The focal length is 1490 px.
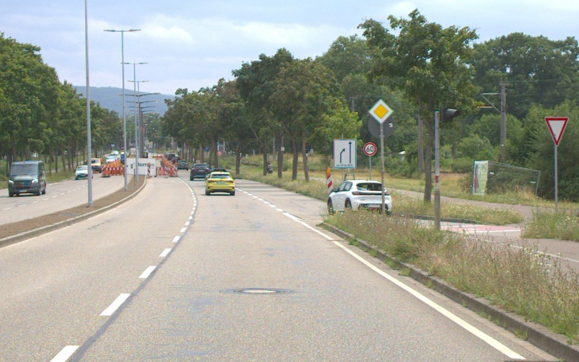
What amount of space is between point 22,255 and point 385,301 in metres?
11.1

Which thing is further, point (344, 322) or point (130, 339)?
point (344, 322)

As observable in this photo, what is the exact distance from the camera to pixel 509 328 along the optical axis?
15.2 m

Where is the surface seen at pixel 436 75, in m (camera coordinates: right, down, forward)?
(5.78, -4.13, 58.93)

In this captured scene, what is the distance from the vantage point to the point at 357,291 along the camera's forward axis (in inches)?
773

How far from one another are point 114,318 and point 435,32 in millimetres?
46244

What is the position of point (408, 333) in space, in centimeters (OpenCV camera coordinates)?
(116, 148, 1459)

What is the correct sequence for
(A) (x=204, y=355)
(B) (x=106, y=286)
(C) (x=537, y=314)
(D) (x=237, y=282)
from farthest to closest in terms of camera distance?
(D) (x=237, y=282) > (B) (x=106, y=286) > (C) (x=537, y=314) > (A) (x=204, y=355)

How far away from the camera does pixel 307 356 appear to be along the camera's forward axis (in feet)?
41.0

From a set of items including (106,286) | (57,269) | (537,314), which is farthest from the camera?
(57,269)

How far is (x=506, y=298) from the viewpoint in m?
16.7

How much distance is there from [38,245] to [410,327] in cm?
1708

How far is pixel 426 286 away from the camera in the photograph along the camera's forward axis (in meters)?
20.6

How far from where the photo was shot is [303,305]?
17.7 metres

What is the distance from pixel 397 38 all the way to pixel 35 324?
47367mm

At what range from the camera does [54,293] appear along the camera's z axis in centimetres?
1906

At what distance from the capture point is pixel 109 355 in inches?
493

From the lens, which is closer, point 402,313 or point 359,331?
point 359,331

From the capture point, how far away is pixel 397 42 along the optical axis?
6154 cm

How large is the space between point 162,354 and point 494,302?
538 cm

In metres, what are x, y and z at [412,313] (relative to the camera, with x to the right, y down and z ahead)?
(1.40, 1.48, 16.85)

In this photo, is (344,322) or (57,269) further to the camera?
(57,269)

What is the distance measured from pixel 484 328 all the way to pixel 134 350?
4017 mm
